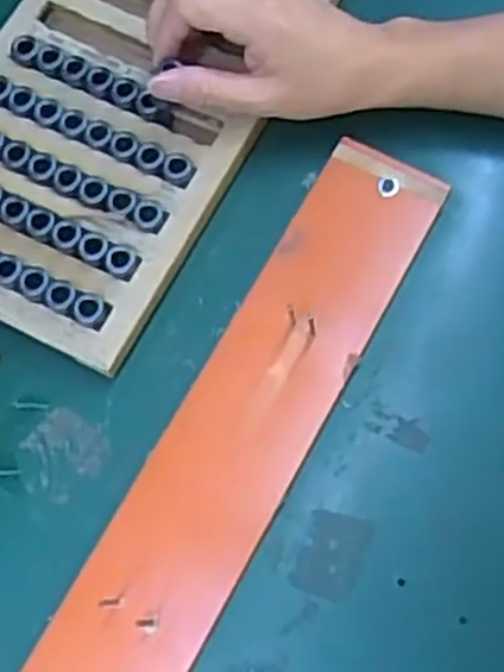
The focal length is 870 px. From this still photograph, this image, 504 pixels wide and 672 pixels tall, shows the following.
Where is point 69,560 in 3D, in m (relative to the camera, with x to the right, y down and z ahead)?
(-0.094, 0.115, 0.467)

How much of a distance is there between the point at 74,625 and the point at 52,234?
204 mm

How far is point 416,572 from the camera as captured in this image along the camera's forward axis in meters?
0.454

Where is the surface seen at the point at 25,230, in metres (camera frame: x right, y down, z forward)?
(-0.128, -0.061, 0.496)

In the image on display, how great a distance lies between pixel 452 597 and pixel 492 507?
5.0 centimetres

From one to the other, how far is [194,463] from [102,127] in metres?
0.199

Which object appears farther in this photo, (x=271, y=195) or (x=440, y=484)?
(x=271, y=195)

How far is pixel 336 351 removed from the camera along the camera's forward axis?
0.479 metres

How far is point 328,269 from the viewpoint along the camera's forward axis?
1.615ft

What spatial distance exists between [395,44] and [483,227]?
0.384ft

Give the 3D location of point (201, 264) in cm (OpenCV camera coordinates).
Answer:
(-2.9, -4.2, 50.4)

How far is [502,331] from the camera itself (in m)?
0.484

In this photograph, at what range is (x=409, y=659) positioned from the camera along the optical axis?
0.443 meters

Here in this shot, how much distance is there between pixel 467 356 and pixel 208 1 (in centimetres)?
23.8

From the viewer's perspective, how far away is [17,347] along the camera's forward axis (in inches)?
19.60

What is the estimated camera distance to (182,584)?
17.69 inches

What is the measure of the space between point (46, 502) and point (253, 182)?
0.211m

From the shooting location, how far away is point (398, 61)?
478 mm

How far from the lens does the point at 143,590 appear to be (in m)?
0.446
